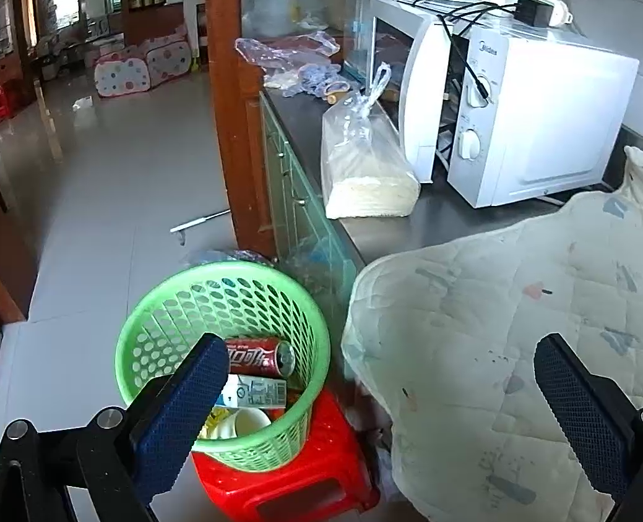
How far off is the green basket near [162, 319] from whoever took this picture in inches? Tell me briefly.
Around 20.0 inches.

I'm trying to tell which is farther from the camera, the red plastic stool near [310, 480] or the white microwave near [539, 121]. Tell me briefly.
The red plastic stool is farther.

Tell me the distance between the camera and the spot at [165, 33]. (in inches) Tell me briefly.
It's 153.6 inches away.

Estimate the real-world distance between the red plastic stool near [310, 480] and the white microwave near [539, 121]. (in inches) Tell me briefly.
It's about 26.0 inches.

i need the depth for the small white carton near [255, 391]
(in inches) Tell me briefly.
The depth is 18.4 inches.

